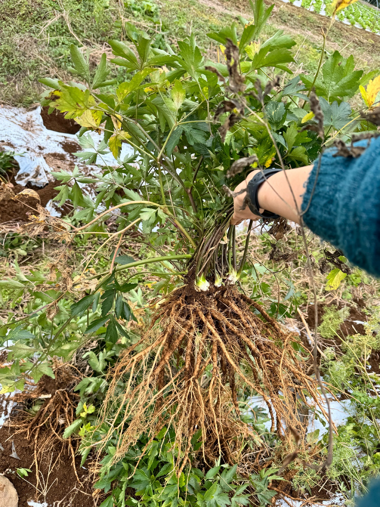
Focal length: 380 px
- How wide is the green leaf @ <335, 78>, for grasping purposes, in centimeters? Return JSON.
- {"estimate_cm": 7.0}
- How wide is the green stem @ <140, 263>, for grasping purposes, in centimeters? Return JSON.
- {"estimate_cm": 0.7}
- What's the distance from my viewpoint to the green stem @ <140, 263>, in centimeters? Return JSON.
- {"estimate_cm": 56.4}
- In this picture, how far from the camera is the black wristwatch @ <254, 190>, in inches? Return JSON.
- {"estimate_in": 17.4}
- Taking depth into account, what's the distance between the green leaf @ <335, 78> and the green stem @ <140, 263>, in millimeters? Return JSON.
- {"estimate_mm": 356}
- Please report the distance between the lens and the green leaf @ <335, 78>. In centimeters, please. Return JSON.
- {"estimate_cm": 47.1}
